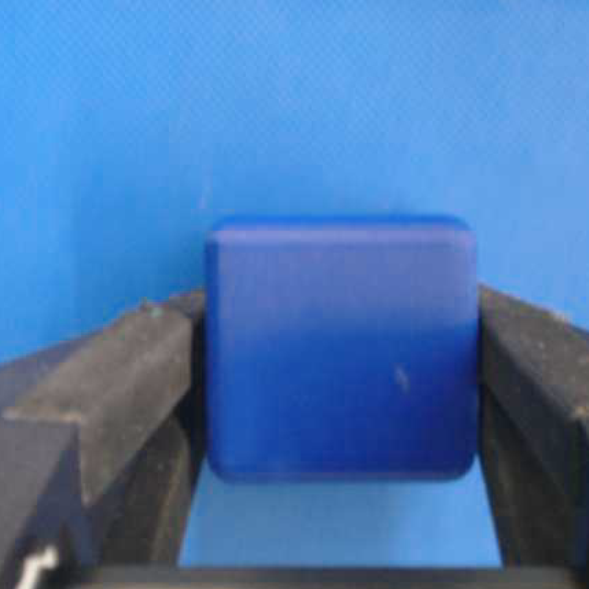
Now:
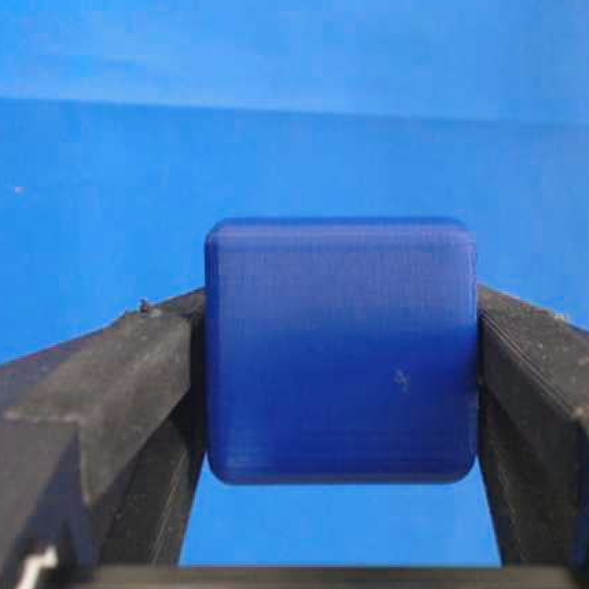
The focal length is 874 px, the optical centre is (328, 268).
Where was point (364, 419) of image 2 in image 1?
moved
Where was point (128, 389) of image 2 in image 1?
on the gripper
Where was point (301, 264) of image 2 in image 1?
moved
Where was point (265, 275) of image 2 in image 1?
moved
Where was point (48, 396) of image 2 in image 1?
on the gripper
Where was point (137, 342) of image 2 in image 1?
on the gripper
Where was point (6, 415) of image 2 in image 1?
on the gripper
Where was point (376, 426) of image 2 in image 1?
moved
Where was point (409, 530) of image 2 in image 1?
out of view
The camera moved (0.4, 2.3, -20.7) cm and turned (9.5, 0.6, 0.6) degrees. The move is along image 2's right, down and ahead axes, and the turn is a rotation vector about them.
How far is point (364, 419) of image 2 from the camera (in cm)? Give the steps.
Match in image 1: it moved, so can't triangulate
Depth ~ 13.7 cm
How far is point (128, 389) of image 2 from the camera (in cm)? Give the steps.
Match in image 1: it moves with the camera, so can't triangulate
Depth ~ 11.3 cm
